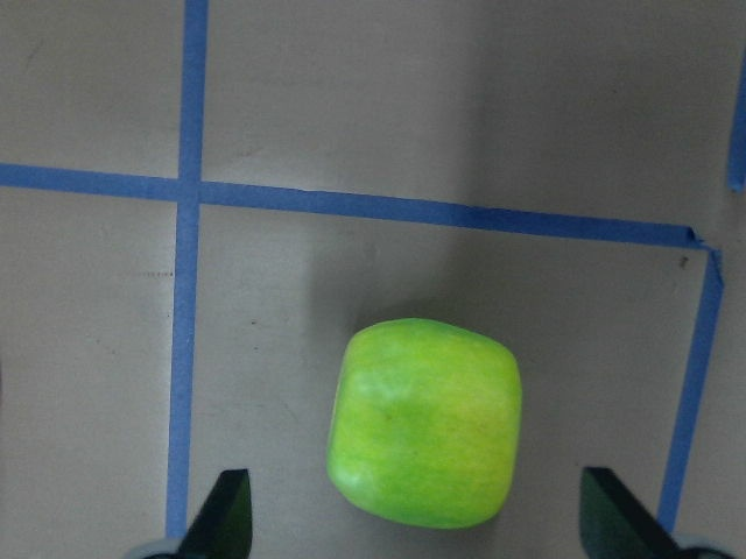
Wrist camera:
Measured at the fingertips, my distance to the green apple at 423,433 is 3 cm.
